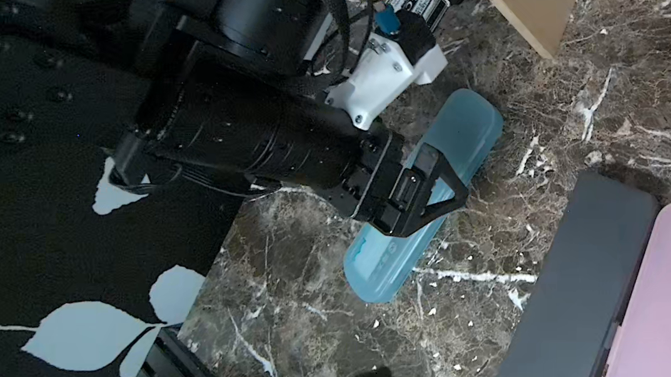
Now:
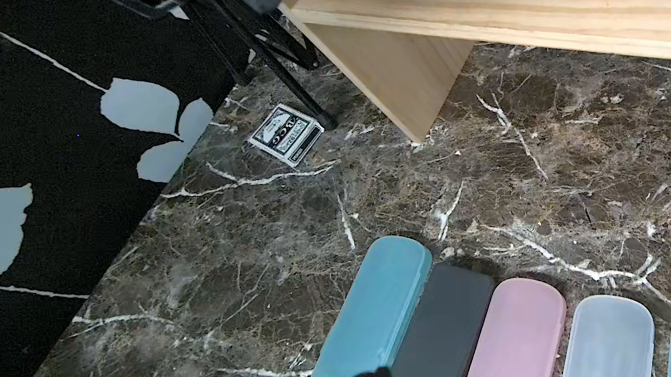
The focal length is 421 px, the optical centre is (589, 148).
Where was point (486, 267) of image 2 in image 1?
[644, 182]
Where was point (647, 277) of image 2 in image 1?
out of view
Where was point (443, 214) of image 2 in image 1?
[586, 108]
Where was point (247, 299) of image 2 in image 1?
hidden
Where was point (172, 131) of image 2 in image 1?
hidden
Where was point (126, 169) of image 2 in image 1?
hidden
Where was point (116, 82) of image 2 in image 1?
out of view
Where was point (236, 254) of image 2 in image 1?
hidden
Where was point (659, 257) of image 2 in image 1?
out of view
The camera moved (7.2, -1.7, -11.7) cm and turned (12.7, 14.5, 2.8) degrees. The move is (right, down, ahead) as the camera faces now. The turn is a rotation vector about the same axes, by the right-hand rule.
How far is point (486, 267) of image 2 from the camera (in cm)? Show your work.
In image 1: (644, 182)
Lens distortion: small, but non-square pixels can throw off triangulation
Estimated depth ≈ 45.3 cm
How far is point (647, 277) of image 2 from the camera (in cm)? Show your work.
In image 1: out of view, so can't triangulate
Estimated depth ≈ 41.1 cm
